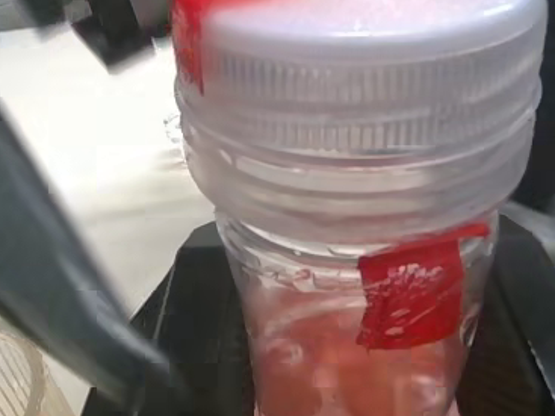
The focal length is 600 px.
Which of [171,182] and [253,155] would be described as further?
[171,182]

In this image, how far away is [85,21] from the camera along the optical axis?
0.309ft

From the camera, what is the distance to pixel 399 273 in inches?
2.25

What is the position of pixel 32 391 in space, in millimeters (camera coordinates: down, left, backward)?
(46, 63, -157)

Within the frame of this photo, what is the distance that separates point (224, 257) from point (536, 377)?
0.03 meters

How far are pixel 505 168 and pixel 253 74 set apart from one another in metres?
0.03

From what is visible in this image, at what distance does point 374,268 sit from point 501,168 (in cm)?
1.5

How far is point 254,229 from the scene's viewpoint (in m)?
0.06

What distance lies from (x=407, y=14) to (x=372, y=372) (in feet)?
0.12

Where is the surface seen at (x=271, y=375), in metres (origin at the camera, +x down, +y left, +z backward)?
(0.019, 0.001, -0.069)

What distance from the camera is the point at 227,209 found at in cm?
6.0

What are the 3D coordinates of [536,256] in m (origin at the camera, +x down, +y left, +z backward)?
(0.005, -0.028, -0.065)

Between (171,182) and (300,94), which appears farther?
(171,182)

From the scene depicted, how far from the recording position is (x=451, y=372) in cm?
6.7

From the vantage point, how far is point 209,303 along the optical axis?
0.06 metres

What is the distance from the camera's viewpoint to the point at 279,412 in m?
0.07

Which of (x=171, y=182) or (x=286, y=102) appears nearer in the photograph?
(x=286, y=102)

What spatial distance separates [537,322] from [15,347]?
0.15m

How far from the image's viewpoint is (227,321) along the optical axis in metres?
0.06

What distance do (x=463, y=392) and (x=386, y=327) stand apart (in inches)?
0.70

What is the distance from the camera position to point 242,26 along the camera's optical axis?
51 millimetres
